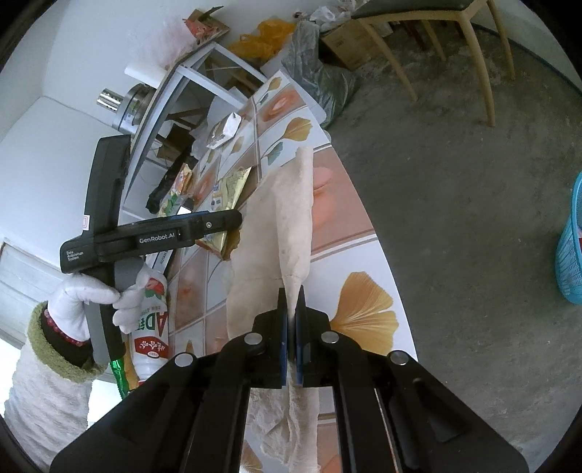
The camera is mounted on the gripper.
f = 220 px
Operator: Given 200 millimeters, is the spot at [475, 188] nearer the camera than that? Reply YES or NO.
Robot: NO
Operator: Give me the direct distance from the spot at [190, 102] to the spot at [475, 188].
Robot: approx 2150 millimeters
Operator: how far the spot at [464, 340] from the spot at [240, 429]
Robot: roughly 535 millimeters
Operator: Measure how much further back the spot at [271, 431] is relative to the spot at [240, 429].
Robot: by 56 millimeters
Operator: Depth reading at the spot at [464, 340]?
Robot: 345 millimeters.
Operator: the depth at the spot at [190, 102]?
Robot: Roughly 1621 millimeters from the viewpoint.
